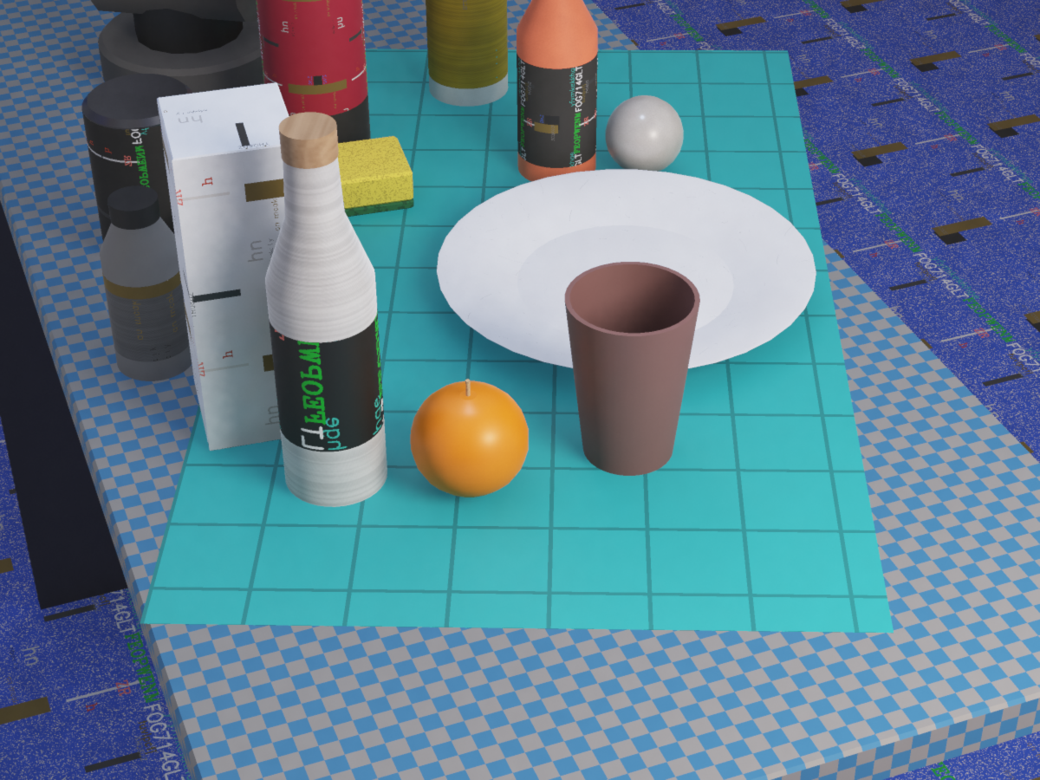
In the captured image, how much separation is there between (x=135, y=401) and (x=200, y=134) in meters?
0.211

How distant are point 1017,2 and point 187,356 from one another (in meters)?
2.860

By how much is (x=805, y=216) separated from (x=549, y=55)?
21.3 centimetres

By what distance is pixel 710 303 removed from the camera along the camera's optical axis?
129.0cm

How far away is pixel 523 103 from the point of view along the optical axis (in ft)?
4.585

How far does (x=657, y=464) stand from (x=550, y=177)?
0.319 metres

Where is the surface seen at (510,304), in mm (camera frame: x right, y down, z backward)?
(-6, -56, -1285)

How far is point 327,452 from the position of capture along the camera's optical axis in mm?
1107

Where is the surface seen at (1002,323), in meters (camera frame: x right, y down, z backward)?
(0.706, -0.097, -2.873)

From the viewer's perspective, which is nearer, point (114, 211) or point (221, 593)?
point (221, 593)

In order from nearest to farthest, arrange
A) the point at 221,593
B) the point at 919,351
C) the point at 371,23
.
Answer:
1. the point at 221,593
2. the point at 919,351
3. the point at 371,23

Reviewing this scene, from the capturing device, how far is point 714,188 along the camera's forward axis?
138.4cm

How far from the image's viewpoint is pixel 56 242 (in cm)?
136.8

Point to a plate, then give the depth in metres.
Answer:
[625, 219], 1.374 metres

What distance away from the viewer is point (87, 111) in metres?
1.295

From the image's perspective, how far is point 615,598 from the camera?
106.5 cm

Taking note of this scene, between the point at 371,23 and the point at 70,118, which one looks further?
the point at 371,23

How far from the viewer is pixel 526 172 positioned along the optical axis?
4.687ft
